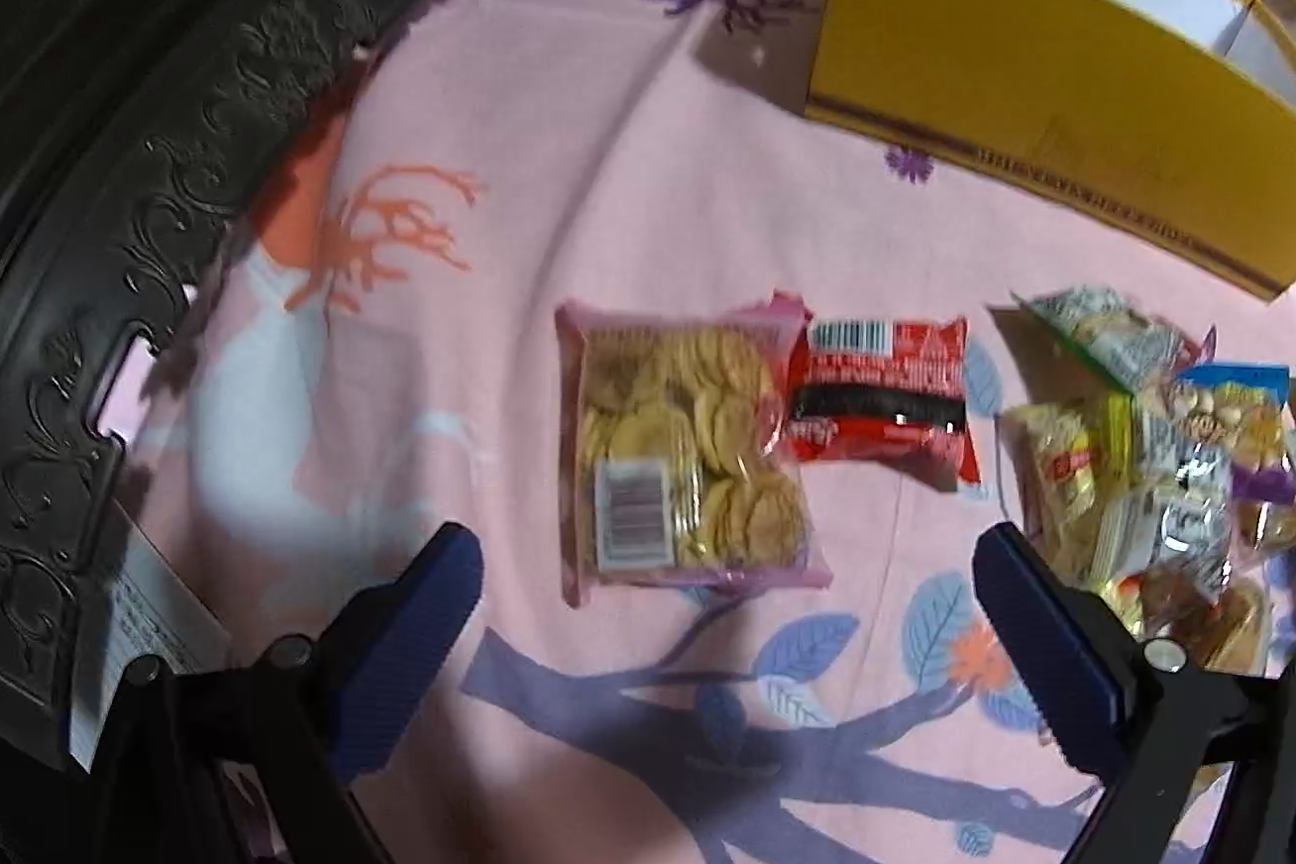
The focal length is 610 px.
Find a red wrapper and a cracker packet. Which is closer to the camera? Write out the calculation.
Red wrapper: at (876, 390), depth ≈ 19.6 cm
Cracker packet: at (684, 481), depth ≈ 17.1 cm
Compare the depths: 17.1 < 19.6
Closer: cracker packet
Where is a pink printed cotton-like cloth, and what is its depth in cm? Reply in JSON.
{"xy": [673, 798], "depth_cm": 15.1}
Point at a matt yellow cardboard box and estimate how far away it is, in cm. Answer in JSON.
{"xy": [1003, 29], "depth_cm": 21.4}
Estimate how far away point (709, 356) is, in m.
0.189
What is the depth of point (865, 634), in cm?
18.1
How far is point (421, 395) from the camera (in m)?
0.187
